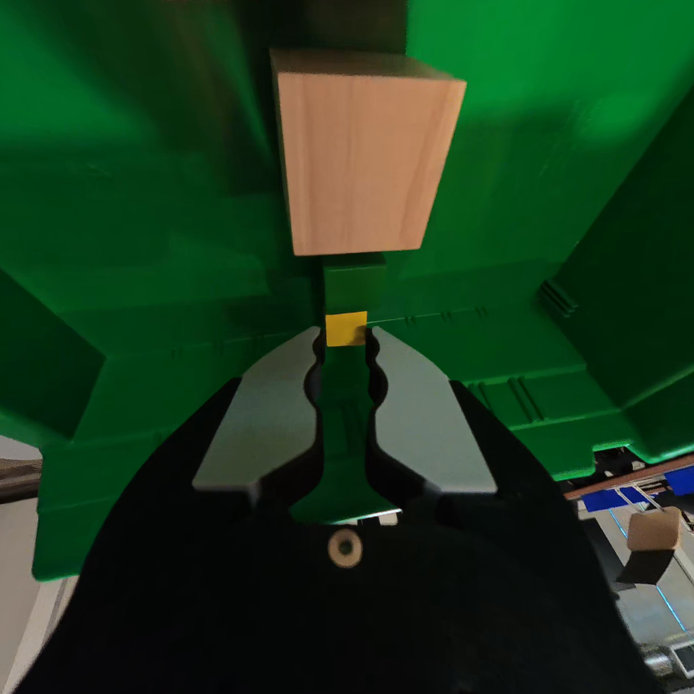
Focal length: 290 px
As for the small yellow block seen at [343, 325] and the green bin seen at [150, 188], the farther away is the small yellow block.
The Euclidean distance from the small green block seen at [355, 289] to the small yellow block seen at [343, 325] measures 2.4 cm.
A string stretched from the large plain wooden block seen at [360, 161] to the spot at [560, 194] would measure 11.4 cm.
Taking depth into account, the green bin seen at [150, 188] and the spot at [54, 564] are 15.0 cm apart.
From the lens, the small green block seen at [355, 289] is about 11.8 cm away.
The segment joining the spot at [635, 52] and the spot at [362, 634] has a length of 17.0 cm.
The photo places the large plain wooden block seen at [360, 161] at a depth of 6.7 cm.
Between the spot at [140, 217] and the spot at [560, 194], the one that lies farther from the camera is the spot at [560, 194].
